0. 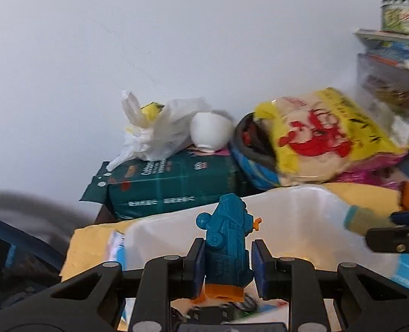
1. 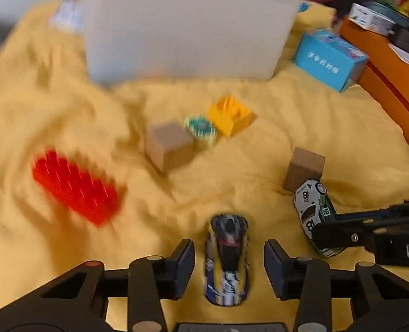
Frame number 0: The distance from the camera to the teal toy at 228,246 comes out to 0.141 m.
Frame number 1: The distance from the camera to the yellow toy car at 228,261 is 0.169 m.
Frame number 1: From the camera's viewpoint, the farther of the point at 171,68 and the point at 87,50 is the point at 171,68.
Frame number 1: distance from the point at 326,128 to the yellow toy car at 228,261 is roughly 0.216 m
